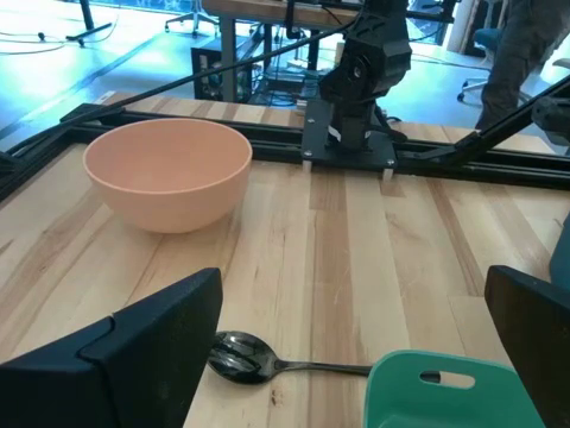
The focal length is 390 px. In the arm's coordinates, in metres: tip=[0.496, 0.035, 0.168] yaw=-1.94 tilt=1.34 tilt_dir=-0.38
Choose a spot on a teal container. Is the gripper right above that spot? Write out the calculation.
Teal container: pixel (413, 403)
Where the gripper would land: below the picture
Gap right in the picture ≈ 0.057 m
Gap up in the picture ≈ 0.057 m
Picture right, in the arm's axes = (cos(yaw), sin(yaw)) = (cos(-1.94), sin(-1.94)) = (-0.361, -0.933)
Picture up, in the arm's axes = (-sin(yaw), cos(yaw)) = (0.933, -0.361)
Move = gap right · picture right + gap up · picture up = 0.057 · (-0.361, -0.933) + 0.057 · (0.933, -0.361) = (0.033, -0.074) m
Goal = tip + move = (0.496, 0.035) + (0.033, -0.074) = (0.529, -0.039) m
Length of the move = √(0.033² + (-0.074)²) = 0.081 m
Lined up (within 0.02 m)? 0.081 ≥ 0.02, so no
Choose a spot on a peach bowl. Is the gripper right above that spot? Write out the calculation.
Peach bowl: pixel (165, 165)
Where the gripper would land: below the picture
Gap right in the picture ≈ -0.177 m
Gap up in the picture ≈ 0.297 m
Picture right, in the arm's axes = (cos(yaw), sin(yaw)) = (cos(-1.94), sin(-1.94)) = (-0.361, -0.933)
Picture up, in the arm's axes = (-sin(yaw), cos(yaw)) = (0.933, -0.361)
Move = gap right · picture right + gap up · picture up = -0.177 · (-0.361, -0.933) + 0.297 · (0.933, -0.361) = (0.341, 0.058) m
Goal = tip + move = (0.496, 0.035) + (0.341, 0.058) = (0.837, 0.093) m
Length of the move = √(0.341² + 0.058²) = 0.346 m
Lined up (within 0.02 m)? 0.346 ≥ 0.02, so no
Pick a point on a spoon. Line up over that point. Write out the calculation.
Spoon: pixel (245, 362)
Where the gripper would land: below the picture
Gap right in the picture ≈ -0.053 m
Gap up in the picture ≈ 0.082 m
Picture right, in the arm's axes = (cos(yaw), sin(yaw)) = (cos(-1.94), sin(-1.94)) = (-0.361, -0.933)
Picture up, in the arm's axes = (-sin(yaw), cos(yaw)) = (0.933, -0.361)
Move = gap right · picture right + gap up · picture up = -0.053 · (-0.361, -0.933) + 0.082 · (0.933, -0.361) = (0.096, 0.020) m
Goal = tip + move = (0.496, 0.035) + (0.096, 0.020) = (0.592, 0.055) m
Length of the move = √(0.096² + 0.020²) = 0.098 m
Lined up before moving (within 0.02 m)? 0.098 ≥ 0.02, so no
